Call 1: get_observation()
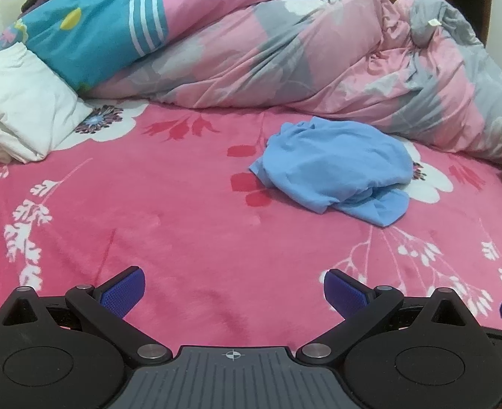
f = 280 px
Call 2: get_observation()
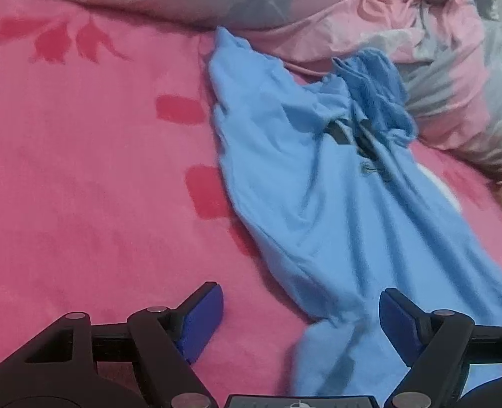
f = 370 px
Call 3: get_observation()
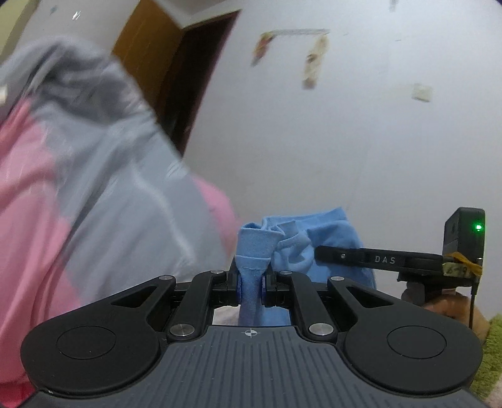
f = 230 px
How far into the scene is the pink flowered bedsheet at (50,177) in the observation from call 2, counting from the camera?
roughly 16.1cm

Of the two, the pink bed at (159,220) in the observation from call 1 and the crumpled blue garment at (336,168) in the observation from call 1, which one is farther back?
the crumpled blue garment

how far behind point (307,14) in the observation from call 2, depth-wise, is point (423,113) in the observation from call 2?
roughly 9.6cm

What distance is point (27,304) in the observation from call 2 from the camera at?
roughly 11.0cm

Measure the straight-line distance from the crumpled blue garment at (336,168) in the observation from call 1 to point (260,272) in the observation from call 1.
roughly 16.3cm

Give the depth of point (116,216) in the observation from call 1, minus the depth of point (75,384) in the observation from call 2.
21.2cm

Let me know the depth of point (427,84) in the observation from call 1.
roughly 49.9cm

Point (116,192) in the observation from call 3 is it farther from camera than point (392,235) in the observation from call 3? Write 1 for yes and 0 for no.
0

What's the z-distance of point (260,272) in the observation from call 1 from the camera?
roughly 24.6cm

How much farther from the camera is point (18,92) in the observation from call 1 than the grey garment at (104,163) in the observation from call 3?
8.0cm

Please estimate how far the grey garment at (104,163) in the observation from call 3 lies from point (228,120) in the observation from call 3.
roughly 120.5cm

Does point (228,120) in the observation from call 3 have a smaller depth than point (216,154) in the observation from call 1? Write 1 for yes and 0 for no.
0

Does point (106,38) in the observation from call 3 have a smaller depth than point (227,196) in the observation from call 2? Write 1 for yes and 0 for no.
0

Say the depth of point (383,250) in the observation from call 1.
roughly 28.3cm

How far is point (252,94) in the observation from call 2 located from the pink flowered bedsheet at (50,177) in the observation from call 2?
roughly 20.9cm

